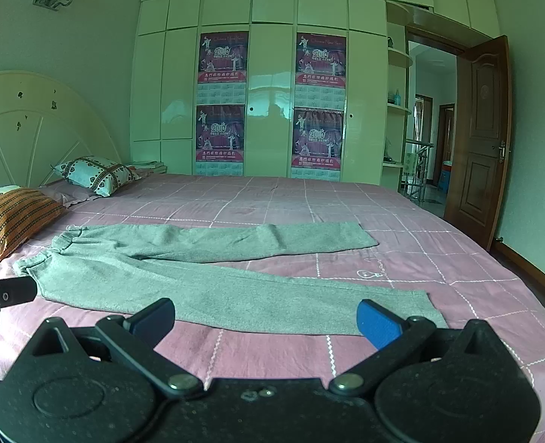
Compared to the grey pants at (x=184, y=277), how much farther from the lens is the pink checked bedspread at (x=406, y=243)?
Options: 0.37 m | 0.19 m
0.19 m
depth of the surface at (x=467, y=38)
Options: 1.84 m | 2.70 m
1.84 m
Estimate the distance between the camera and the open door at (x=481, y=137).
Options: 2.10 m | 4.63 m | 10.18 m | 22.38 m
2.10 m
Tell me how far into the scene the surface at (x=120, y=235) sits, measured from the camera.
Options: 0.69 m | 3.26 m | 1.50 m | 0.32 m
0.69 m
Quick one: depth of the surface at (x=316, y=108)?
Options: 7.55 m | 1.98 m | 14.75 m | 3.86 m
1.98 m
